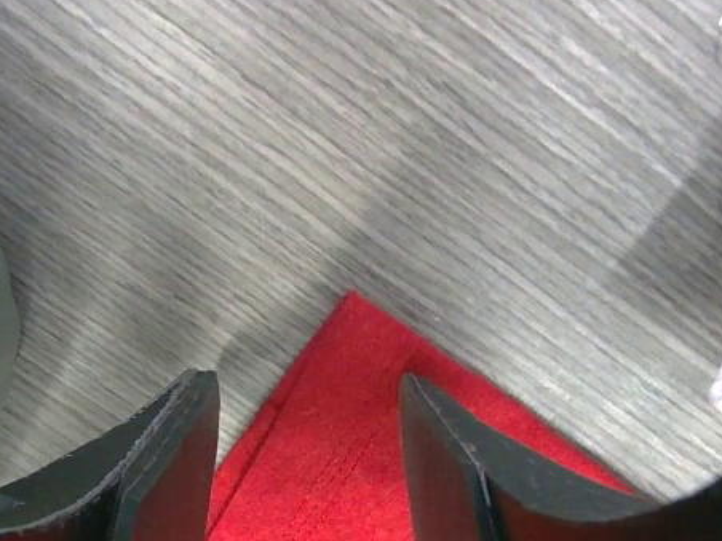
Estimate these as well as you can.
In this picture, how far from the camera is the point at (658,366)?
Looks like 15 cm.

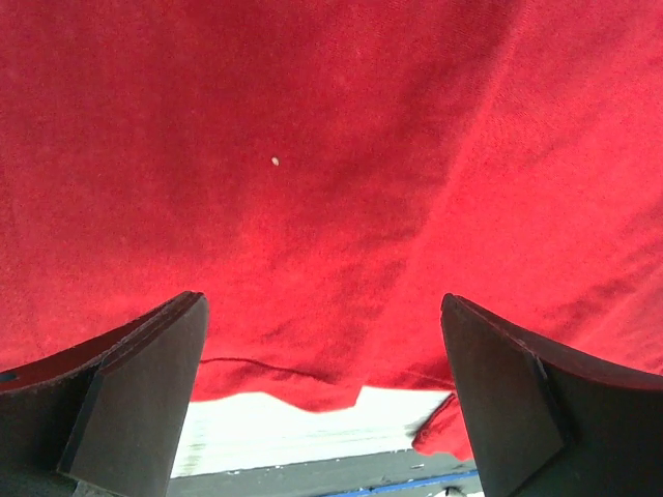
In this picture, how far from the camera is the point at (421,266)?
Looks like 20 cm.

